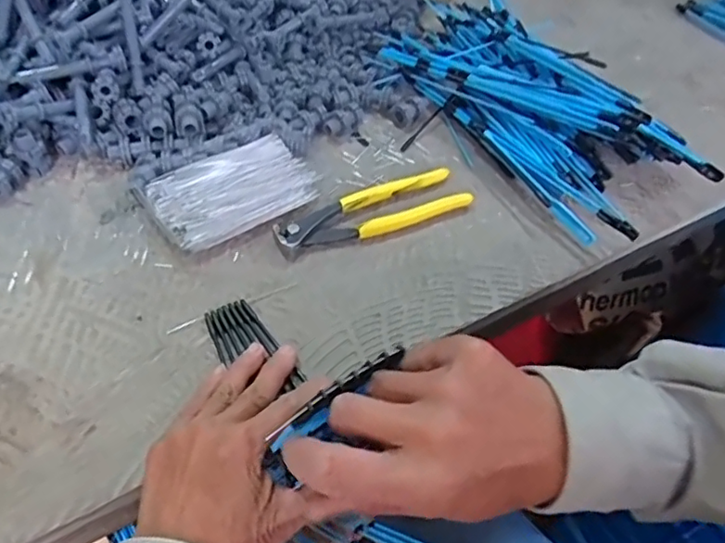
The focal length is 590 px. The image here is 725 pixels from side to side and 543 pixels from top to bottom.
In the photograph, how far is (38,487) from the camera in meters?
0.34

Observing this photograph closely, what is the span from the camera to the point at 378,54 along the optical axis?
608 millimetres

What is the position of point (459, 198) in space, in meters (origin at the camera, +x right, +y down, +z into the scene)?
(0.082, -0.061, 0.500)

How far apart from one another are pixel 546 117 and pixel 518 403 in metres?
0.35

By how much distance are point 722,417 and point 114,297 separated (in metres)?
0.38

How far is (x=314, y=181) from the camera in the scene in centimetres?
50.2

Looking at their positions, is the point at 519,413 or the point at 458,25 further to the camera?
the point at 458,25

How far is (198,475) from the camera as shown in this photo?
30.7 cm

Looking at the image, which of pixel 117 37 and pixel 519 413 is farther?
pixel 117 37

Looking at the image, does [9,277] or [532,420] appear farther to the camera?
[9,277]

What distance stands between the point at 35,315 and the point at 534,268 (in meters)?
0.37

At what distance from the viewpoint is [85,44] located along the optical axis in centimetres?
51.4

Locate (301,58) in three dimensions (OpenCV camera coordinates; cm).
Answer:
(-6.3, -22.0, 61.2)

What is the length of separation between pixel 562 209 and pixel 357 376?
286mm

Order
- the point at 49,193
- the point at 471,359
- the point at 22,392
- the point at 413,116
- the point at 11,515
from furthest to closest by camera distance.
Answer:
the point at 413,116, the point at 49,193, the point at 22,392, the point at 11,515, the point at 471,359

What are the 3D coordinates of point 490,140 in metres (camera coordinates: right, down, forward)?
(0.115, -0.118, 0.530)

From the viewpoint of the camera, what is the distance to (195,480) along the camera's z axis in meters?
0.31

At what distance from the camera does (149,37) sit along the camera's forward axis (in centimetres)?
54.8

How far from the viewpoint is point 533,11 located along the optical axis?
0.76 metres

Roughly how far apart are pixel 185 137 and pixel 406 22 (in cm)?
30.2

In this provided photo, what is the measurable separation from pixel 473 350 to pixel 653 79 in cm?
52.9

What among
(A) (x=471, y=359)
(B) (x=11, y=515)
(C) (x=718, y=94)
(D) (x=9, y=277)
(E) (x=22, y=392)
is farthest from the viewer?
(C) (x=718, y=94)

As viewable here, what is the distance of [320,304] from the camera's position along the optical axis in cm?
43.1
